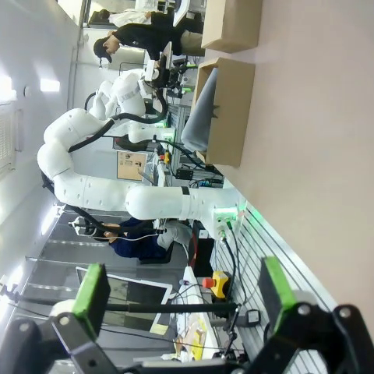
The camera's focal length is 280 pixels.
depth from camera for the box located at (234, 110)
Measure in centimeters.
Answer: 59.9
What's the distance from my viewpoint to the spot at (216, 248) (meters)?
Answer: 1.153
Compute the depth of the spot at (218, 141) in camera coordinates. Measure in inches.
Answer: 24.4
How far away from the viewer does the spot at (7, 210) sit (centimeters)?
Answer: 283.9
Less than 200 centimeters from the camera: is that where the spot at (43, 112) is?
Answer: no
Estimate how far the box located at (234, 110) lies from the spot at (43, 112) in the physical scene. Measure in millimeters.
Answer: 3944
